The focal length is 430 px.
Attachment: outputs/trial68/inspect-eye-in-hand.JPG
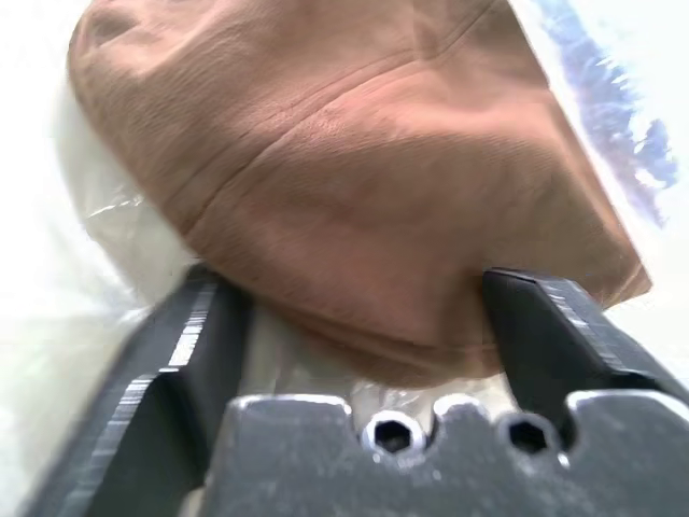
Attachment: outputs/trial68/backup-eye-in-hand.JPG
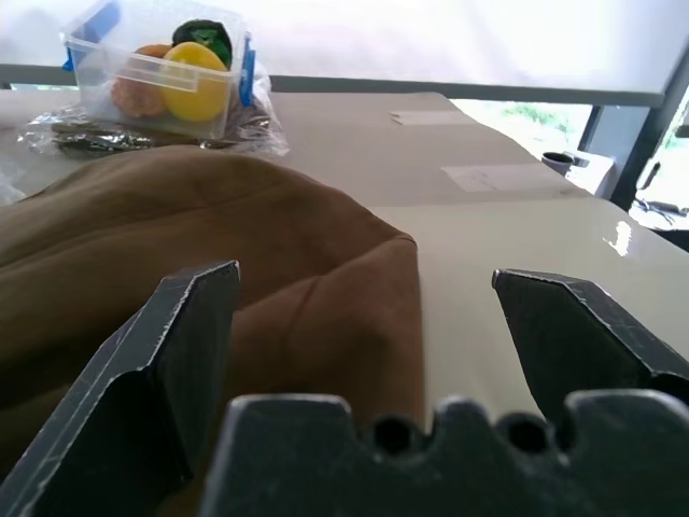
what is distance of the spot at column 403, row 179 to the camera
around 40.3 centimeters

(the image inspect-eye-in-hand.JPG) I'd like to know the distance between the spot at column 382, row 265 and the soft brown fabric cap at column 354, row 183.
around 1.9 centimeters

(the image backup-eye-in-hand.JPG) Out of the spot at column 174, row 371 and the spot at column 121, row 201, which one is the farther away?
the spot at column 121, row 201

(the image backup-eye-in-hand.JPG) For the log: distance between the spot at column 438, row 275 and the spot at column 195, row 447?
around 20.9 centimeters

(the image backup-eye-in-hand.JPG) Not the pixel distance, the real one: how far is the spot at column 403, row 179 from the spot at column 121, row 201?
around 27.8 centimeters

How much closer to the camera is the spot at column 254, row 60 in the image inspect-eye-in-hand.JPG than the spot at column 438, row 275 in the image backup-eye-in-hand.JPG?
17.8 centimeters

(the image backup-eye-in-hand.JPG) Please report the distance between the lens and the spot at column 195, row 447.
around 7.0 centimeters

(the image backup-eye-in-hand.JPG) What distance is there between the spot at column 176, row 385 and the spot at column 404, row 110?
around 61.6 centimeters

